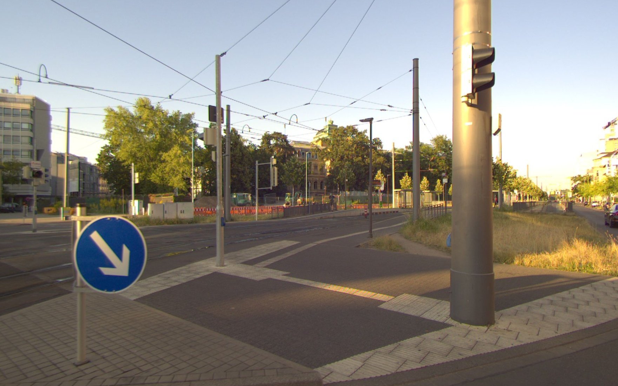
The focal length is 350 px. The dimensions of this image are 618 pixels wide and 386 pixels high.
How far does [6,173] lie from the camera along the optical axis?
7708 cm

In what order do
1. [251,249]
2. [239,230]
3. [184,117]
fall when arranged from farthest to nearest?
[184,117]
[239,230]
[251,249]

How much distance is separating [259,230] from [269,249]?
6096mm

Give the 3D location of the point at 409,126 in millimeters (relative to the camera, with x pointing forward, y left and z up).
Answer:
(17387, -5076, 3217)

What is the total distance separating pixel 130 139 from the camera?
2508 inches

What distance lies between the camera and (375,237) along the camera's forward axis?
11732 mm

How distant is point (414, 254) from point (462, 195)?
16.6 ft

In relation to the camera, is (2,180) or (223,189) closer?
(223,189)

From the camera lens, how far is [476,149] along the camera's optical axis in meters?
4.15

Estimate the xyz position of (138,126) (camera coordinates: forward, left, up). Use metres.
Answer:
(72.68, 35.70, 13.23)

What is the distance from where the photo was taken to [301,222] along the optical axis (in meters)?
20.5

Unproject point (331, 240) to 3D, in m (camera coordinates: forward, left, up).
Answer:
(11.67, -0.75, -1.53)

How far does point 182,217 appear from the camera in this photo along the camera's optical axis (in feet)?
76.9

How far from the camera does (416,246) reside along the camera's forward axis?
11.0 metres

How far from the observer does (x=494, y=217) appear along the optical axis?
22887mm

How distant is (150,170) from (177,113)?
41.6 ft

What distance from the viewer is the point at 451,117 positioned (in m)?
4.35

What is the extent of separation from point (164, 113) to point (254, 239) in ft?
203

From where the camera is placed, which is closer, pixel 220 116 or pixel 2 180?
pixel 220 116

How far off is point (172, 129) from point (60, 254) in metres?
62.2

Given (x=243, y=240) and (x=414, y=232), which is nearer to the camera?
(x=243, y=240)

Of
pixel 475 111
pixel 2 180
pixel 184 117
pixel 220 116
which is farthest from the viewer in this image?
pixel 2 180

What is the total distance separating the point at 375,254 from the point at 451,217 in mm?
4547
